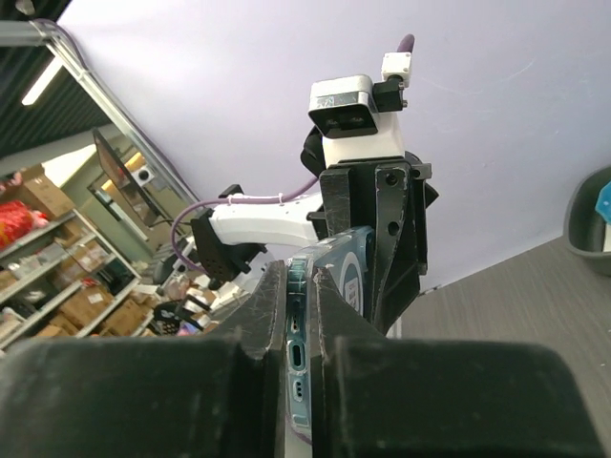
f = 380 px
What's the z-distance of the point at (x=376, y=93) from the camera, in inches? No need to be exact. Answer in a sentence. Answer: From the viewpoint of this photo, the point at (x=376, y=93) is 9 in away.
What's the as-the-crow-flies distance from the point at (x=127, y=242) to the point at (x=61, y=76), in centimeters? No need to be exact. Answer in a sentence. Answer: In the real scene, the point at (x=127, y=242) and the point at (x=61, y=76) are separated by 177 cm, point to point.
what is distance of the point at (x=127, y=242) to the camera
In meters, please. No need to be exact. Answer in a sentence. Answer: From the lens, the point at (x=127, y=242) is about 4.21 m away.
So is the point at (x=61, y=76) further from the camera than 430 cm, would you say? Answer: No
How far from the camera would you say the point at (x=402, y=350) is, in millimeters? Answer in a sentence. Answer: In camera coordinates, the point at (x=402, y=350) has a depth of 33 mm.
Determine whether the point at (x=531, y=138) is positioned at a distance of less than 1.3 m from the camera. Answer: Yes
